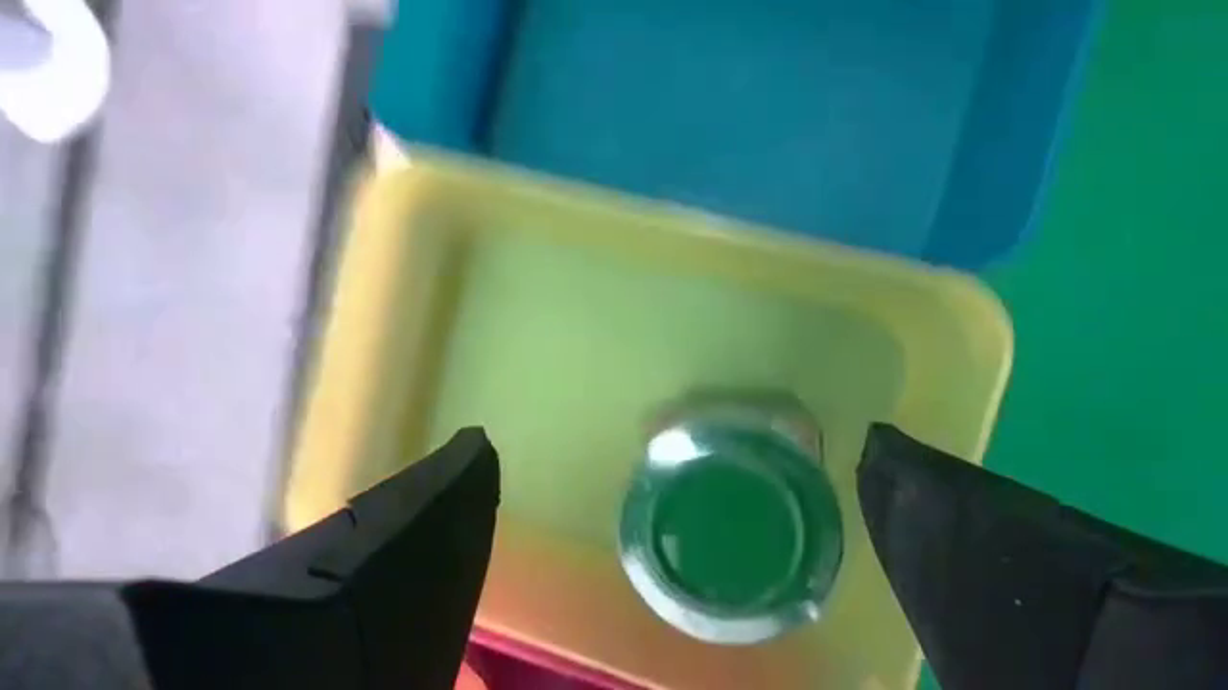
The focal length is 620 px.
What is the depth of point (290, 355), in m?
0.272
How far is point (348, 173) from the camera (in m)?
0.266
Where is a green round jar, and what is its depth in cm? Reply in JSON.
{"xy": [730, 537], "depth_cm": 11.8}
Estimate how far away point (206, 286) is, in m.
0.279
